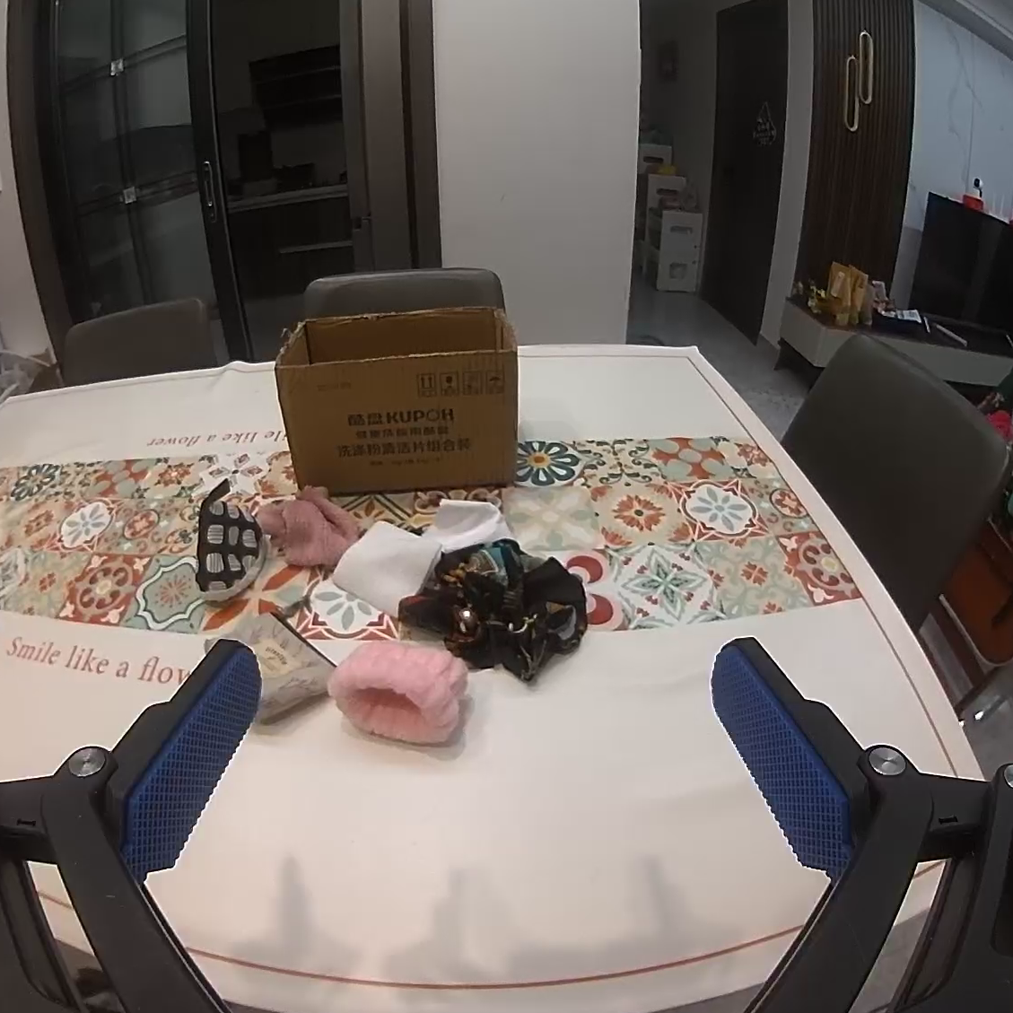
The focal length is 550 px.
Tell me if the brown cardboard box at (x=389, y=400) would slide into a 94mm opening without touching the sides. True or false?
false
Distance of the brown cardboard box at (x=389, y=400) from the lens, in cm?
Somewhere near 50.9cm.
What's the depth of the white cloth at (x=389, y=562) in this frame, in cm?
Estimated at 45.9cm.
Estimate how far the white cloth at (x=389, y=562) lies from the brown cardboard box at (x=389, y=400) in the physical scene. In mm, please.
Approximately 152mm.
